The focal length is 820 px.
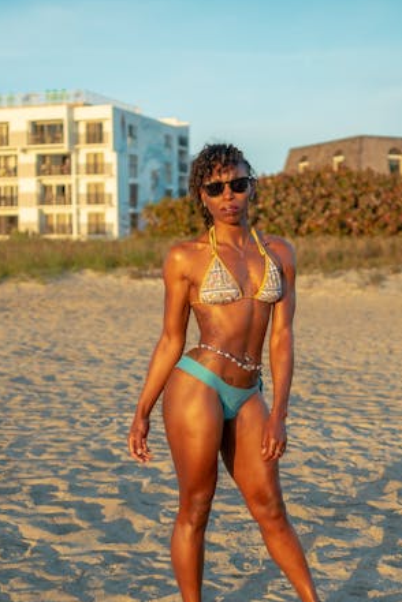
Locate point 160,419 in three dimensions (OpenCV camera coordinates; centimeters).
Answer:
(-40, 118, 814)

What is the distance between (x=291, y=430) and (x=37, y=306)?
1112cm

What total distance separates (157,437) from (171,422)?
430cm

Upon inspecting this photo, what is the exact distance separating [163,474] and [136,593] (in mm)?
2177

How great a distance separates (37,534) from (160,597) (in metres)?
1.17

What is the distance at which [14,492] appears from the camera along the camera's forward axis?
5668 mm

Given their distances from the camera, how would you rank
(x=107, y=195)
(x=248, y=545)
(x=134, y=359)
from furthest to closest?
(x=107, y=195) > (x=134, y=359) > (x=248, y=545)

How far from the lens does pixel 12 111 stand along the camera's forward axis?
6412 centimetres

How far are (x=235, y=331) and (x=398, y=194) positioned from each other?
23.0m

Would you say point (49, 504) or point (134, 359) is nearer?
point (49, 504)

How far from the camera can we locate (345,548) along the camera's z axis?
4681 mm

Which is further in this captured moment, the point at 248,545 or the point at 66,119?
the point at 66,119

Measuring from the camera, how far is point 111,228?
6244 centimetres

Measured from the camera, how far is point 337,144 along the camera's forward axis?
49.5 m

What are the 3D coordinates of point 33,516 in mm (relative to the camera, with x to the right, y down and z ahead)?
(-1063, 1369, 5163)

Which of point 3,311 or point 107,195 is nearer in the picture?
point 3,311

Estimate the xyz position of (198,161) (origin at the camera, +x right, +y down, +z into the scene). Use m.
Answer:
(-0.01, -0.56, 3.42)

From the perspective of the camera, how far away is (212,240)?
3.36 m

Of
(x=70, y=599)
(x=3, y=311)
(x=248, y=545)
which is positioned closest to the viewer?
(x=70, y=599)

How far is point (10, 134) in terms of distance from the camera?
64.0 m

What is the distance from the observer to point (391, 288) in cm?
1972

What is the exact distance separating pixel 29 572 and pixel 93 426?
3452mm

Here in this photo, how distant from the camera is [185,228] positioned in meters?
27.2
